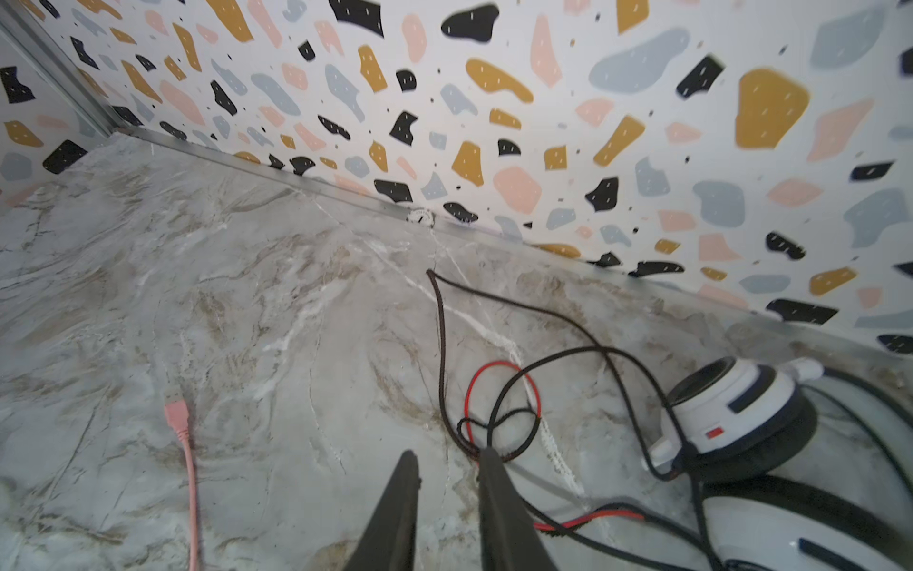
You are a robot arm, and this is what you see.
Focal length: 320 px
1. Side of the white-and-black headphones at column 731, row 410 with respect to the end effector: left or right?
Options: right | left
right
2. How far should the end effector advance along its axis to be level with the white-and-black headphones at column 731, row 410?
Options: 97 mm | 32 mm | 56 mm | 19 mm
97 mm
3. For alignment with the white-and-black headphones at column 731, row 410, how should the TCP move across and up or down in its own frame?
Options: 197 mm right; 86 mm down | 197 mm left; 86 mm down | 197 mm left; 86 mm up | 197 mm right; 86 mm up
197 mm right; 86 mm down
